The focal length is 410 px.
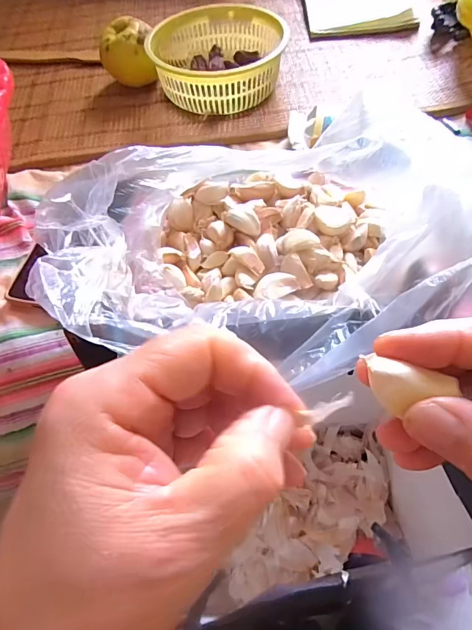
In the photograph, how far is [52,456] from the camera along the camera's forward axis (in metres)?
0.11

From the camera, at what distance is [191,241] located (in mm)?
346

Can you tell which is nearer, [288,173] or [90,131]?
[288,173]

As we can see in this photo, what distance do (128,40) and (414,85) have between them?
12.56 inches

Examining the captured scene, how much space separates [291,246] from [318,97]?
241 mm

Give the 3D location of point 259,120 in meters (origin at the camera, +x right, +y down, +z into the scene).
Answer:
(0.025, -0.214, 0.448)

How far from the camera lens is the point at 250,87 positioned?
17.72 inches

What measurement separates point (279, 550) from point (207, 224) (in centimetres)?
25.4

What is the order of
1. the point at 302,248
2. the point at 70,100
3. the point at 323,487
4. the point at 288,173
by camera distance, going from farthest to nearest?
the point at 70,100
the point at 288,173
the point at 302,248
the point at 323,487

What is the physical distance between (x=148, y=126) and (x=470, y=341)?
427mm

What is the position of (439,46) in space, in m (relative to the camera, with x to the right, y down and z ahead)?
(0.244, -0.322, 0.489)

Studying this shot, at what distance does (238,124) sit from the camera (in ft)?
1.46

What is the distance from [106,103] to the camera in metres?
0.48

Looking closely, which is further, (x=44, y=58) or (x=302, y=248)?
(x=44, y=58)

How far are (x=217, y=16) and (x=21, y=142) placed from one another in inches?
10.67

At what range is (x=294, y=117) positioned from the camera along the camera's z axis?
42.0cm

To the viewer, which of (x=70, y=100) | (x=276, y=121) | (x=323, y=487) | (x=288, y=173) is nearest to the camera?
(x=323, y=487)

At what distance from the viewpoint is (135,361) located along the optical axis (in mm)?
122

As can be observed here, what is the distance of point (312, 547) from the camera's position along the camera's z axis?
0.27 metres

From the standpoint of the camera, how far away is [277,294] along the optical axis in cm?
30.8

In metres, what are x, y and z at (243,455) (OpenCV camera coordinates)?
(0.002, 0.040, 0.115)

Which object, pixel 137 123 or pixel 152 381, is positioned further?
pixel 137 123

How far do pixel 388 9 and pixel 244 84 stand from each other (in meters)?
0.26
